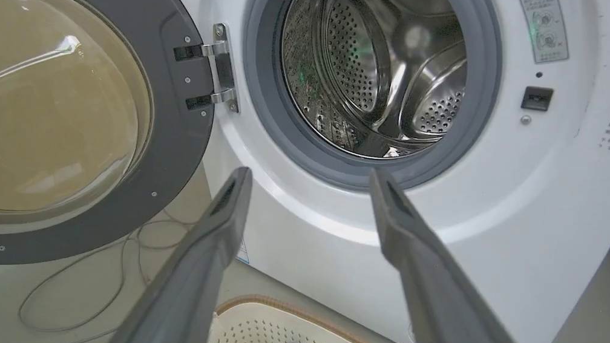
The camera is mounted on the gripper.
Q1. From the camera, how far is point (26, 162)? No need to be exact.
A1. 372 millimetres

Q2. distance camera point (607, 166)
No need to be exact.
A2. 248 millimetres

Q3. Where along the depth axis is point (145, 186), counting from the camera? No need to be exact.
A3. 463 millimetres

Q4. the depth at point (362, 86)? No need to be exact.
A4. 749 millimetres

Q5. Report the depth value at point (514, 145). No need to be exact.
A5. 299 millimetres

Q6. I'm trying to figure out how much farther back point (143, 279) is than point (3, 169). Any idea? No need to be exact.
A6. 364 millimetres

